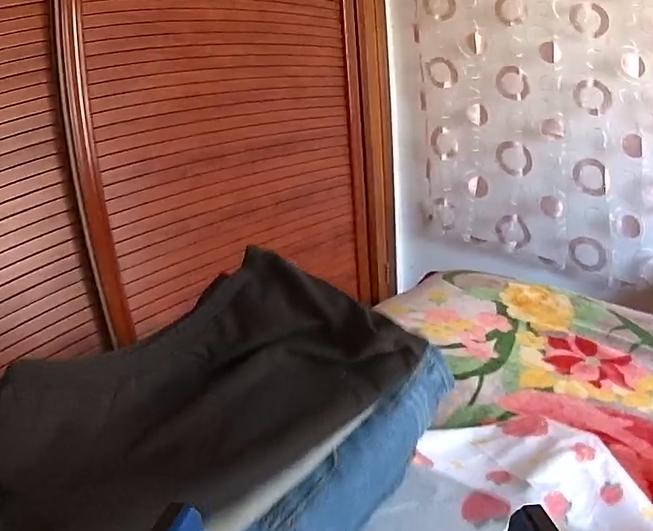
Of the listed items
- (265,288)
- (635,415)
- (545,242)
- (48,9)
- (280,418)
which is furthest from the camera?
(545,242)

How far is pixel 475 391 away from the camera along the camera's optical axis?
87.8cm

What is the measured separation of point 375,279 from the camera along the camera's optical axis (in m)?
1.495

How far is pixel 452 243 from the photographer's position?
91.81 inches

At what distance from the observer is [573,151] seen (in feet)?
5.953

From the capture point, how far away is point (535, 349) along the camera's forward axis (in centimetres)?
102.5

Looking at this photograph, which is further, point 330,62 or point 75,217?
point 330,62

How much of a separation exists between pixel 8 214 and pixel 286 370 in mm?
605

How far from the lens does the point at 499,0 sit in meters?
1.795

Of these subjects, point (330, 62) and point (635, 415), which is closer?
point (635, 415)

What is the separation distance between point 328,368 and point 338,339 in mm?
23

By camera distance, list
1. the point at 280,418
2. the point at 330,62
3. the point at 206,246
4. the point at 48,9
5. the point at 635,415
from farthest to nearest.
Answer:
the point at 330,62 → the point at 206,246 → the point at 635,415 → the point at 48,9 → the point at 280,418

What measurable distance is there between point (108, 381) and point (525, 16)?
2047 mm

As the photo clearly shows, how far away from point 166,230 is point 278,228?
30.1cm

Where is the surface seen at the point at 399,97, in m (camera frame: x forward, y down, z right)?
(2.272, -0.799, 0.322)

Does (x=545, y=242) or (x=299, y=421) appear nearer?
(x=299, y=421)

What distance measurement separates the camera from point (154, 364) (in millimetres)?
315

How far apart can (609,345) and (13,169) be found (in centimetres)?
124.8

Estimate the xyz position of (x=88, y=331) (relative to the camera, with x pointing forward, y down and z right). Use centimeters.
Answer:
(80.4, 9.5, -41.2)

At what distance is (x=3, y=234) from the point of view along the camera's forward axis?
0.669m

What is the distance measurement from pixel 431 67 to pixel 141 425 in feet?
7.059

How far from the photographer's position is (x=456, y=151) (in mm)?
2174

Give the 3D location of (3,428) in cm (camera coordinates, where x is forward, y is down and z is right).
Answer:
(24.4, 8.3, -19.4)
